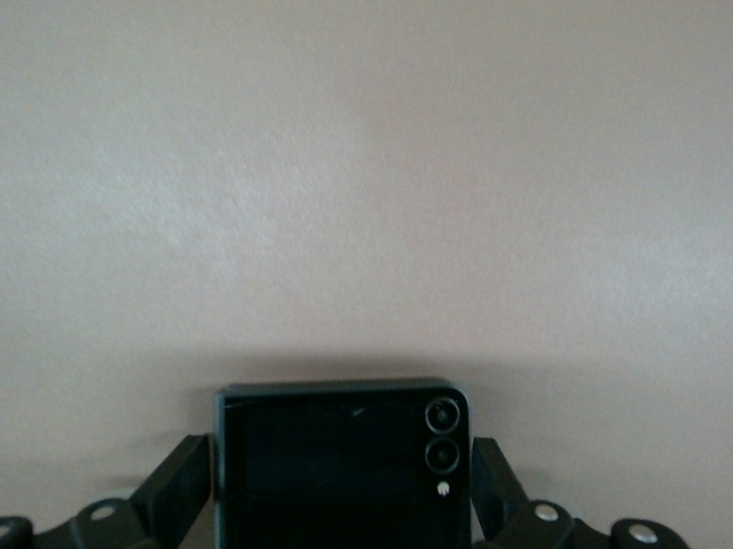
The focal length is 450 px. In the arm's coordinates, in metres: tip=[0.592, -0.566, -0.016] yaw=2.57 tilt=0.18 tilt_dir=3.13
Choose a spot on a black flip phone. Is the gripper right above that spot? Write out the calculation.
Black flip phone: at (341, 463)
Going straight down, the gripper lands at: (342, 447)
Gap right in the picture ≈ -0.003 m
Gap up in the picture ≈ 0.004 m
Picture right, in the arm's axes = (cos(yaw), sin(yaw)) = (cos(2.57), sin(2.57)) = (-0.841, 0.541)
Picture up, in the arm's axes = (-sin(yaw), cos(yaw)) = (-0.541, -0.841)
Move = gap right × picture right + gap up × picture up = -0.003 × (-0.841, 0.541) + 0.004 × (-0.541, -0.841) = (0.000, -0.005) m
New position = tip + move = (0.592, -0.566) + (0.000, -0.005) = (0.592, -0.571) m
Length of the move = √(0.000² + (-0.005)²) = 0.005 m
Lined up (within 0.02 m)? 0.005 < 0.02, so yes
